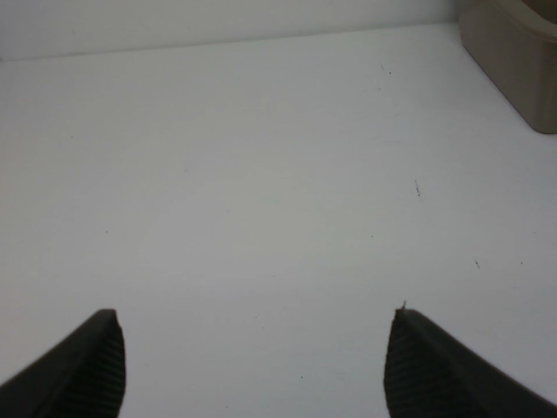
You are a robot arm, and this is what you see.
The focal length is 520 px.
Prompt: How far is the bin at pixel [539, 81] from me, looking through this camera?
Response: 0.361m

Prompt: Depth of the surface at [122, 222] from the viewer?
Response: 0.343m

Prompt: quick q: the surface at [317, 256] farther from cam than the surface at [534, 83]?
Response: nope

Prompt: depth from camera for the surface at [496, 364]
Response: 0.255m

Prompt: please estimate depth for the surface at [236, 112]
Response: 0.441m

